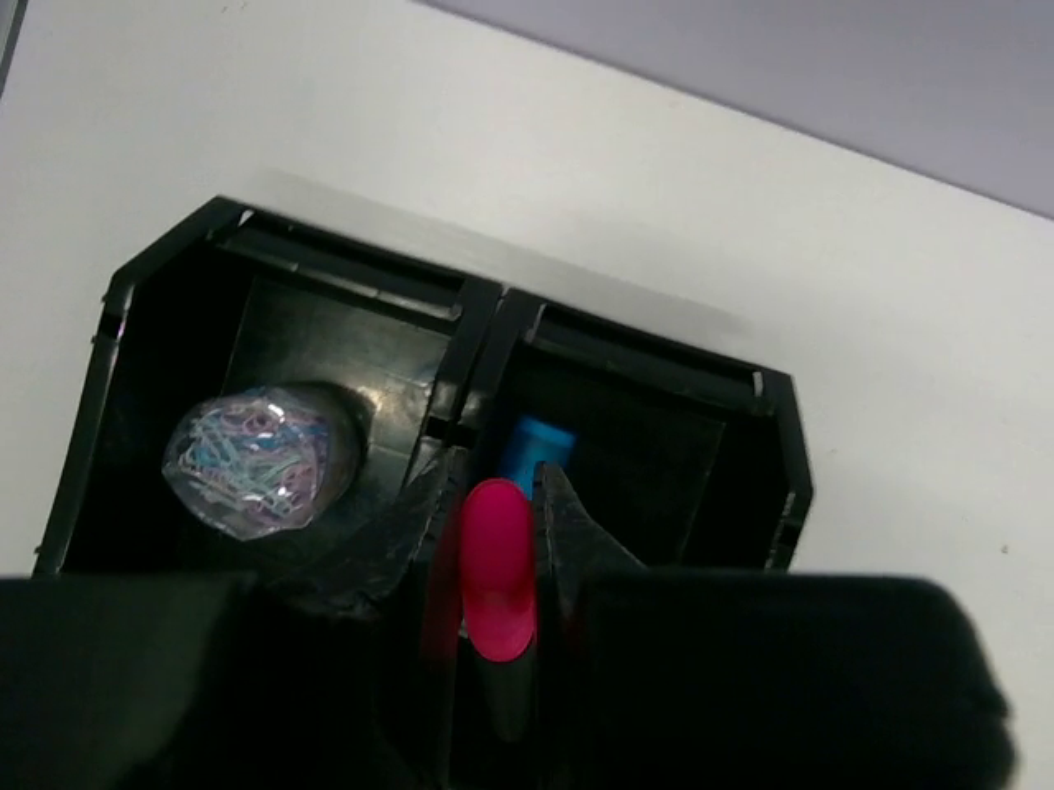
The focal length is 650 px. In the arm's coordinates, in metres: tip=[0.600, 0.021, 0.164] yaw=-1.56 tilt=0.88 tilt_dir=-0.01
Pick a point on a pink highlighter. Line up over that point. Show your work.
Pink highlighter: pixel (499, 599)
Where the gripper would land: (500, 473)
Offset right in the picture ≈ 0.001 m
Offset up in the picture ≈ -0.022 m
Picture right, in the arm's axes = (cos(yaw), sin(yaw)) = (cos(-1.56), sin(-1.56)) = (0.011, -1.000)
Picture up, in the arm's axes = (-sin(yaw), cos(yaw)) = (1.000, 0.011)
Move = offset right × picture right + offset up × picture up = 0.001 × (0.011, -1.000) + (-0.022) × (1.000, 0.011) = (-0.022, -0.001) m
Goal = tip + move = (0.600, 0.021) + (-0.022, -0.001) = (0.578, 0.020) m
Distance to move = √((-0.022)² + (-0.001)²) = 0.022 m
Lined up to begin with (within 0.02 m)? 0.022 ≥ 0.02, so no
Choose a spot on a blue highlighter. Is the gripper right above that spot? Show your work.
Blue highlighter: pixel (536, 440)
Where the gripper would land: (500, 473)
Offset right in the picture ≈ 0.013 m
Offset up in the picture ≈ 0.001 m
Picture right, in the arm's axes = (cos(yaw), sin(yaw)) = (cos(-1.56), sin(-1.56)) = (0.011, -1.000)
Picture up, in the arm's axes = (-sin(yaw), cos(yaw)) = (1.000, 0.011)
Move = offset right × picture right + offset up × picture up = 0.013 × (0.011, -1.000) + 0.001 × (1.000, 0.011) = (0.001, -0.013) m
Goal = tip + move = (0.600, 0.021) + (0.001, -0.013) = (0.601, 0.008) m
Distance to move = √(0.001² + (-0.013)²) = 0.013 m
Lined up (within 0.02 m)? 0.013 < 0.02, so yes
